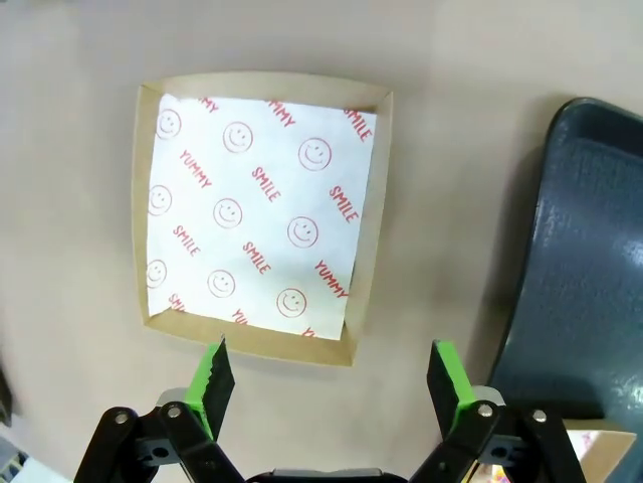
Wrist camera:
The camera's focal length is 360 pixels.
farther from lens, the spot at (92,363) or the spot at (491,382): The spot at (92,363).
depth of the spot at (533,126): 17.2 centimetres.
the spot at (326,197) range from camera: 19.8 centimetres.
nearest to cam (the spot at (439,26)|the spot at (59,91)): The spot at (439,26).
depth reading for the spot at (430,425): 23.4 centimetres.
